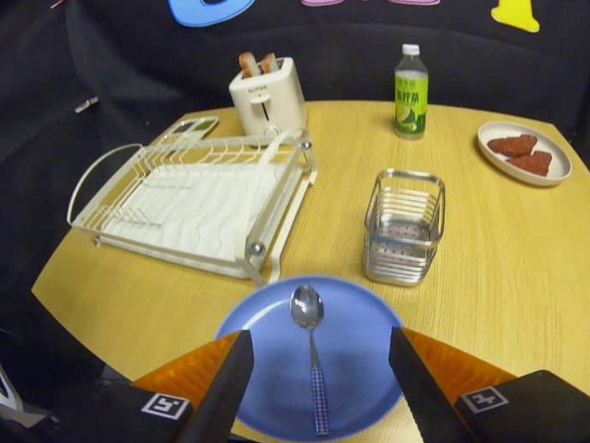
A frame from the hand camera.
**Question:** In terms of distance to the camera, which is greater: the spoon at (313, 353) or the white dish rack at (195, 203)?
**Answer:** The white dish rack

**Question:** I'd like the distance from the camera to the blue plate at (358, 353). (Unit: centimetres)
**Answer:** 22.8 centimetres

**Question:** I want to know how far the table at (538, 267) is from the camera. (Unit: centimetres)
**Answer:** 24.2 centimetres

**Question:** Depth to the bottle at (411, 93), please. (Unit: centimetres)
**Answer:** 40.0 centimetres

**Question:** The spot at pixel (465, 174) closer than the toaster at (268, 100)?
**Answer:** Yes

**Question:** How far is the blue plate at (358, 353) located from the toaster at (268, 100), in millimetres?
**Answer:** 457 millimetres

